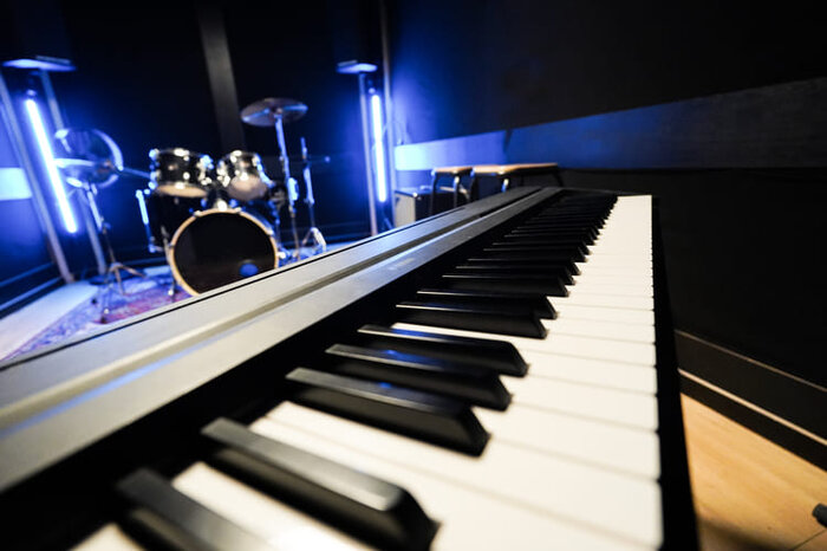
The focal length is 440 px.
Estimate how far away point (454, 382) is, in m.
0.185
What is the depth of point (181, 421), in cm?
17.4
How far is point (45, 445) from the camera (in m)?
0.162
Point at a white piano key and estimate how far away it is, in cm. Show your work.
Position in the image: (508, 474)
Endpoints: (267, 414), (657, 513)
Span in pixels = sqrt((657 - 267)^2 + (513 - 414)^2) = 402 px
True span ≈ 15.1 cm
Distance from the camera = focal length * true span / span in pixels = 440 * 15.1 / 402 = 16.5 cm
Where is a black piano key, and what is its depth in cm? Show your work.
Position in the image: (392, 408)
Endpoints: (286, 377), (487, 434)
Span in pixels = sqrt((487 - 286)^2 + (434 - 377)^2) = 209 px
True span ≈ 8.4 cm
Distance from the camera = focal length * true span / span in pixels = 440 * 8.4 / 209 = 17.7 cm
